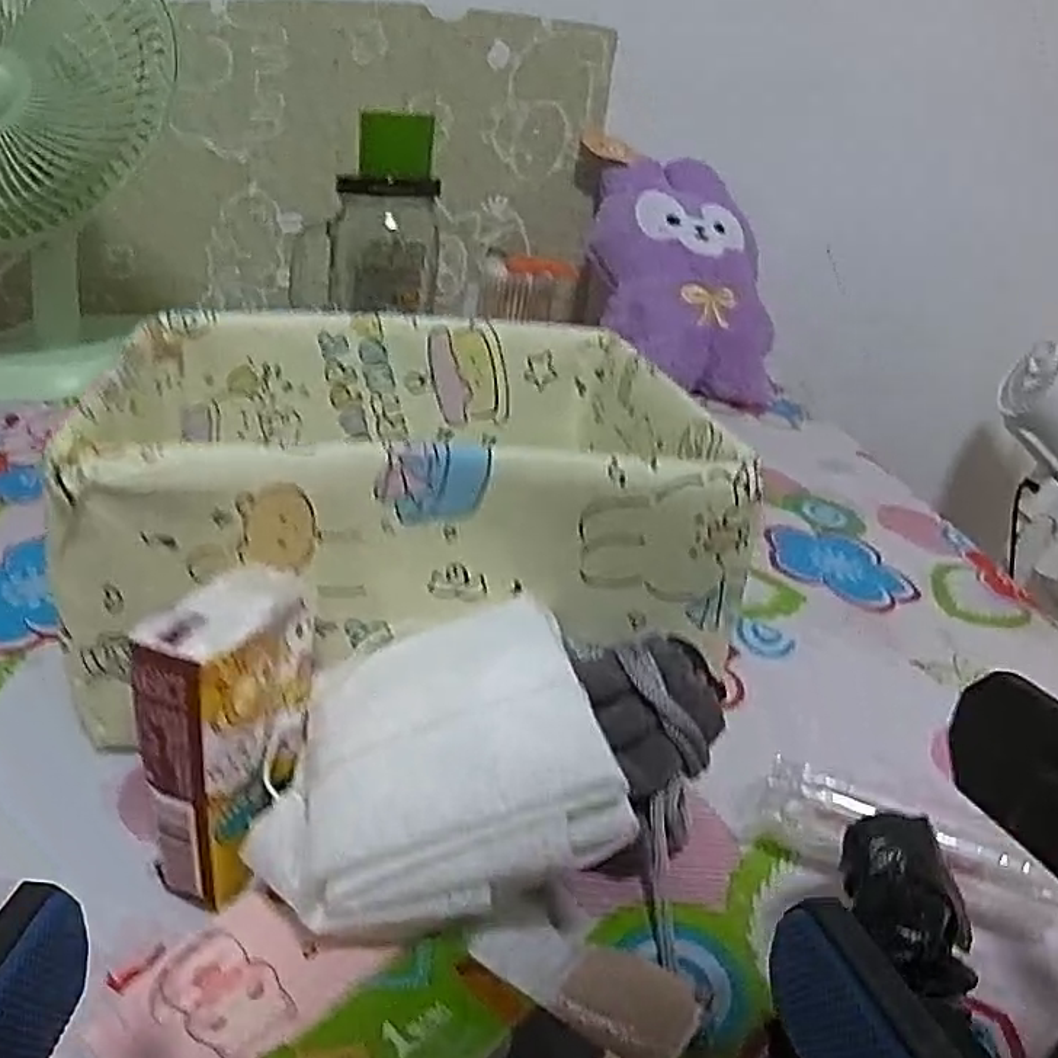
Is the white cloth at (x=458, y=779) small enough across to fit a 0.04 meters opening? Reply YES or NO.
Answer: NO
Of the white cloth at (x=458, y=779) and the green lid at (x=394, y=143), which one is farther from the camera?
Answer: green lid
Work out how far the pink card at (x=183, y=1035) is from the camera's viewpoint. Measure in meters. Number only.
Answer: 0.176
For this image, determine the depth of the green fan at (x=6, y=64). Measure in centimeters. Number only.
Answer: 38.0
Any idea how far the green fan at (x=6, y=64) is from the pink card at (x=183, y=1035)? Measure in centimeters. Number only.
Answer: 48.9
